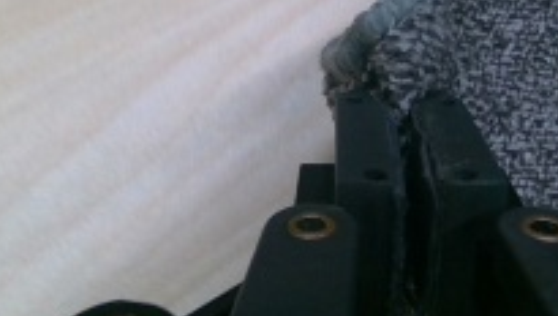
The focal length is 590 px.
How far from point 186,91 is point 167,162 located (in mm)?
19

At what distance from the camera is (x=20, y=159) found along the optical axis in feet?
0.464

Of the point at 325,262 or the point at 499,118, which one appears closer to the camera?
the point at 325,262

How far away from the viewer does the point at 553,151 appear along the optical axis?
13.0 cm

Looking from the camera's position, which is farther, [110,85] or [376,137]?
[110,85]

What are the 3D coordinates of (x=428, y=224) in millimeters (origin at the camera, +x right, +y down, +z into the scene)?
(21, 9, 81)

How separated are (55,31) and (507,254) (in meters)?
0.127

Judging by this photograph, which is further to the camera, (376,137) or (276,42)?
(276,42)

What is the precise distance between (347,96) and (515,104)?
1.91 inches

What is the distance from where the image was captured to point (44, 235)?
0.135 metres

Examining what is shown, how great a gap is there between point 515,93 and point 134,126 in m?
0.090

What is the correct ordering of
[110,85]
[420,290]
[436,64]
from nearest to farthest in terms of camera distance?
[420,290], [436,64], [110,85]

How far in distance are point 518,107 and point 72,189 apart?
103mm

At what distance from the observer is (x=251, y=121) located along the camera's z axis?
145 millimetres

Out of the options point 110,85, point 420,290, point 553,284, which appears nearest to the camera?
point 553,284

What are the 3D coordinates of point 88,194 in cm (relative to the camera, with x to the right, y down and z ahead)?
(-4.2, 0.8, 13.9)

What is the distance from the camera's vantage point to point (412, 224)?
9.0cm

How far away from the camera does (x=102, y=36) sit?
153 millimetres

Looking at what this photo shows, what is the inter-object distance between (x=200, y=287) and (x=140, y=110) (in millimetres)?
45

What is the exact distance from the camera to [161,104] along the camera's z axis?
5.77 inches

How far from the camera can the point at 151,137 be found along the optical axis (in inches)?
5.65

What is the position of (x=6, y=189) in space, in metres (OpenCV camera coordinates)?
(-0.060, 0.007, 0.139)

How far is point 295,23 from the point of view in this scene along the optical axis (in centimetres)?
15.6
